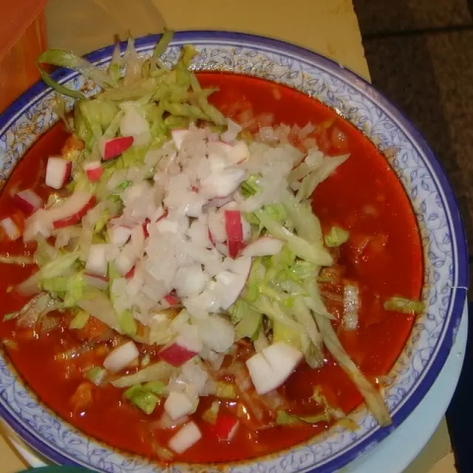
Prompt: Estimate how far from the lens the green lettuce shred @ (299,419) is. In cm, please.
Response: 45.6 cm

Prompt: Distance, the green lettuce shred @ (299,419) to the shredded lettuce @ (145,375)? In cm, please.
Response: 7.7 cm

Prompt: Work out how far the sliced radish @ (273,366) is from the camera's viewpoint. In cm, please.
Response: 46.2 cm

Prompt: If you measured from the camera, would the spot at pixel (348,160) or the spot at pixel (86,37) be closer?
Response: The spot at pixel (348,160)

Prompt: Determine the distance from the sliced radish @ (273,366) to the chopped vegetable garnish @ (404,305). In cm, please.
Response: 7.2 cm

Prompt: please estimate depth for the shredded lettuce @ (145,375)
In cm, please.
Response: 46.9 cm

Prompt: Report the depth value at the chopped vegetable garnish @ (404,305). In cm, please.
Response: 47.5 cm

